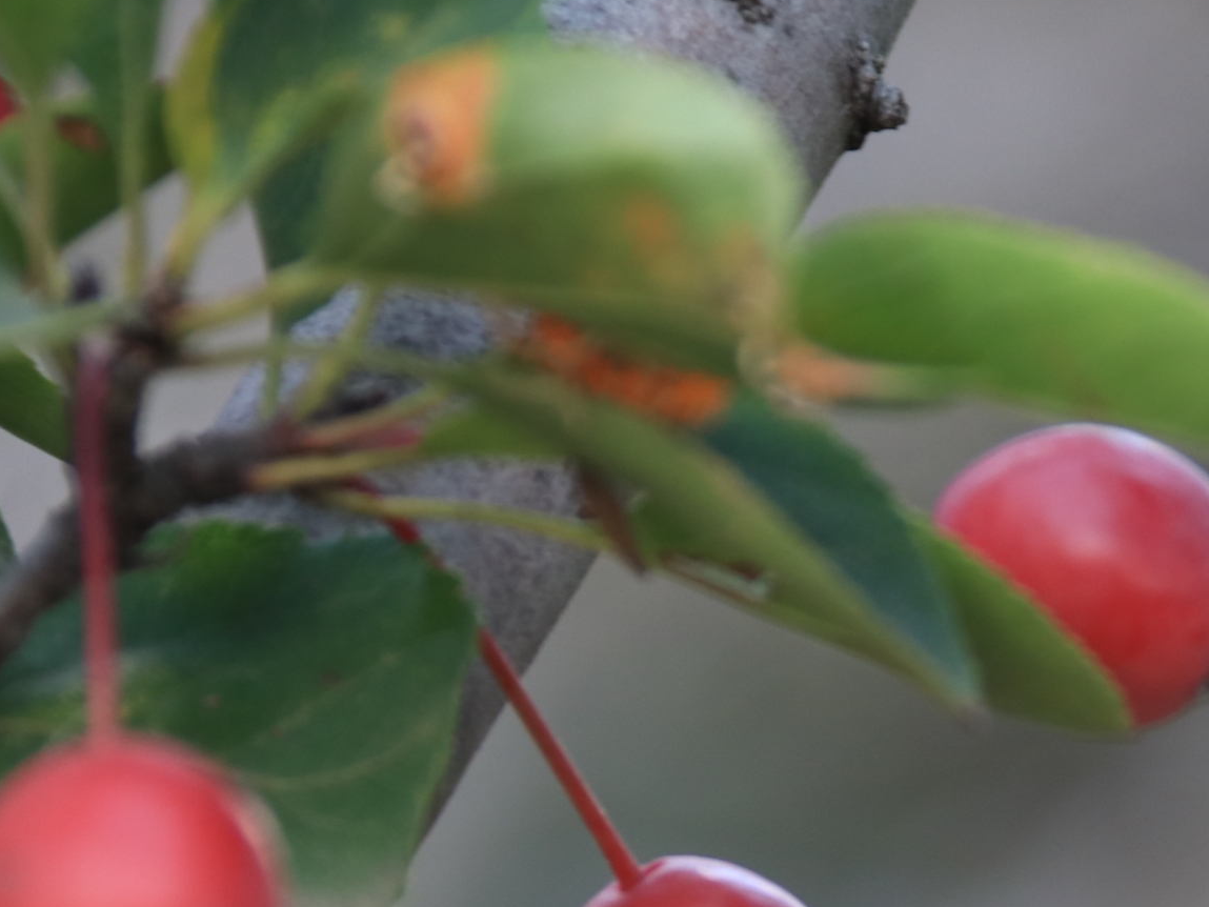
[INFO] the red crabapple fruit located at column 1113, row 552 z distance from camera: 0.133m
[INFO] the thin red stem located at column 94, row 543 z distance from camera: 0.113m
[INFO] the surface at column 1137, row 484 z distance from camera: 0.133m
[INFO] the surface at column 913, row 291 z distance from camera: 0.106m
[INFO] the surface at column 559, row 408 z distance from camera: 0.103m
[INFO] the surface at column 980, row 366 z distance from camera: 0.107m
